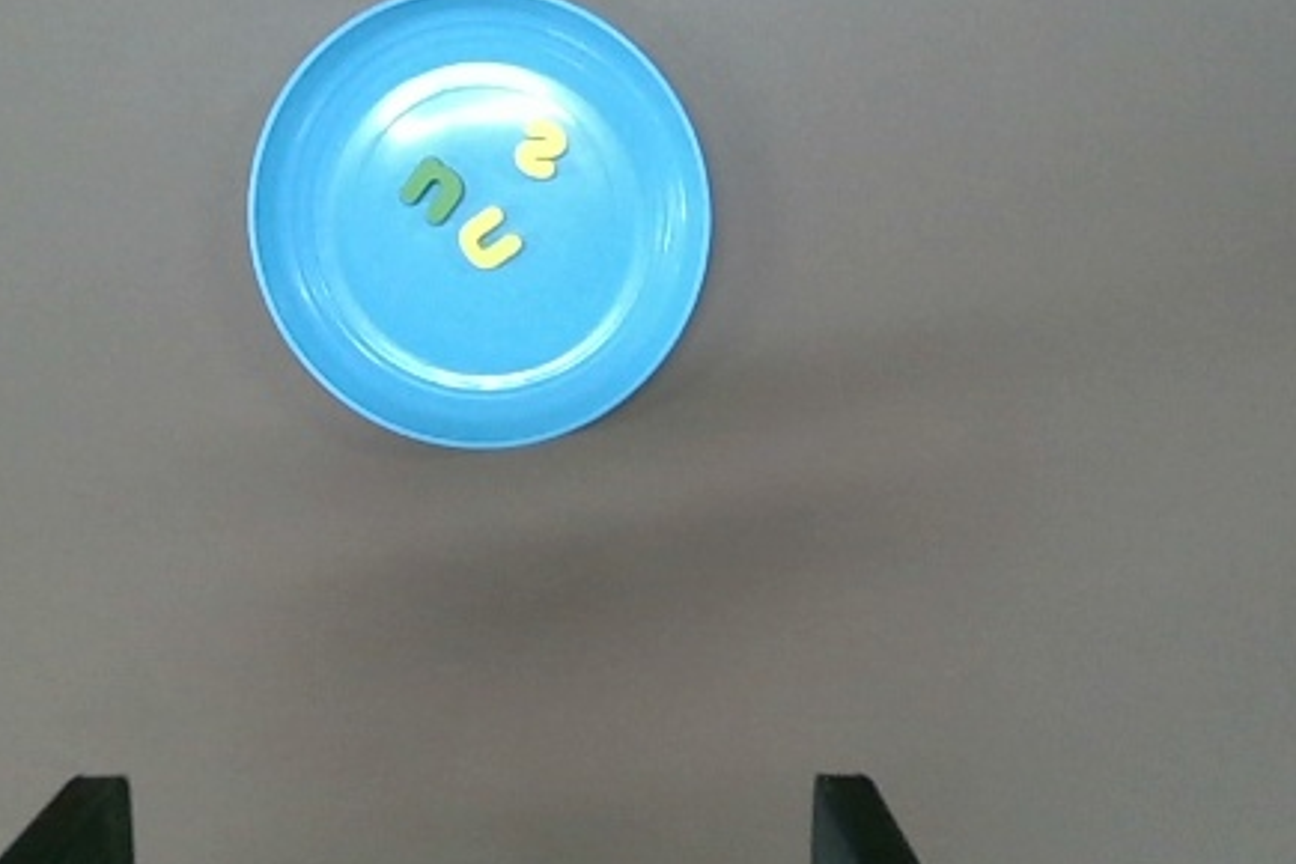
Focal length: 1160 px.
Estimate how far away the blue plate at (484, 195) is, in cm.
49.8
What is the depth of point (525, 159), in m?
0.502
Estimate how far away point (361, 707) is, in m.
0.558
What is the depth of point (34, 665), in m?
0.557
